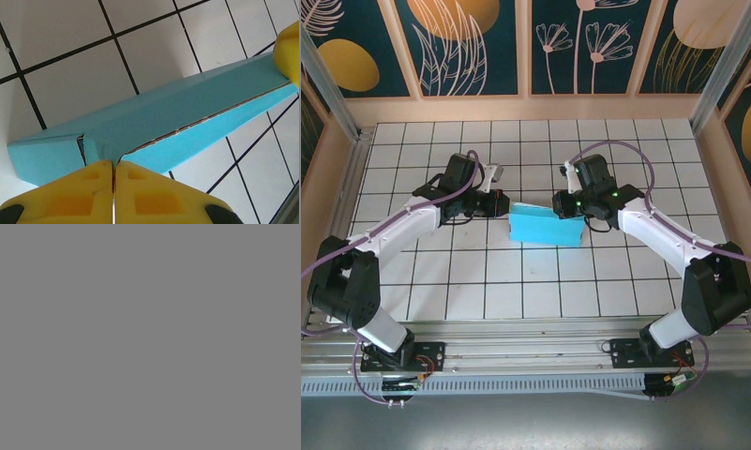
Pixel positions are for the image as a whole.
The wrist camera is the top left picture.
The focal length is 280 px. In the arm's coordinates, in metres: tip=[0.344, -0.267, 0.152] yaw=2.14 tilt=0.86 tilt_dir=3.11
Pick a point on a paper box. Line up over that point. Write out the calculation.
Paper box: at (166, 114)
Spot straight below the gripper: (53, 161)
Offset right in the picture ≈ 0.029 m
Offset up in the picture ≈ 0.022 m
Picture right, in the arm's axes = (cos(yaw), sin(yaw)) = (cos(2.14), sin(2.14)) = (-0.539, 0.842)
Picture up, in the arm's axes = (-sin(yaw), cos(yaw)) = (-0.842, -0.539)
Move = offset right · picture right + offset up · picture up = 0.029 · (-0.539, 0.842) + 0.022 · (-0.842, -0.539) = (-0.034, 0.013) m
New position = tip + move = (0.344, -0.267) + (-0.034, 0.013) = (0.310, -0.254) m
Distance to move = √((-0.034)² + 0.013²) = 0.036 m
Lined up already (within 0.02 m)? 0.036 ≥ 0.02, so no
